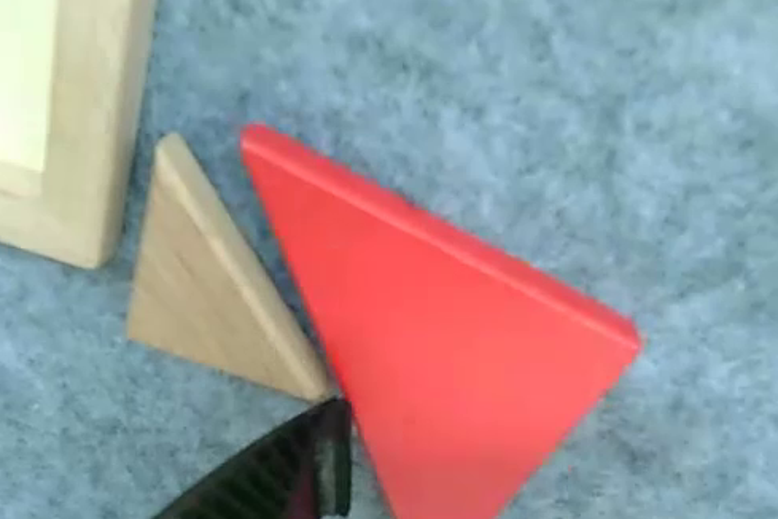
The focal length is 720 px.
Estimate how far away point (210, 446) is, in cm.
13.9
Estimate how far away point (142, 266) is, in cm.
11.0
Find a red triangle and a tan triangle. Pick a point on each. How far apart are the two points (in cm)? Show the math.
Red triangle: at (451, 366), depth ≈ 11.2 cm
Tan triangle: at (210, 296), depth ≈ 11.0 cm
Offset in the image plane ≈ 3.9 cm
Depth offset = 11.2 − 11.0 = 0.2 cm
Distance = √(offset in the image plane² + depth offset²) = √(3.9² + 0.2²) = 3.9 cm
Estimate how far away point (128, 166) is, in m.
0.109
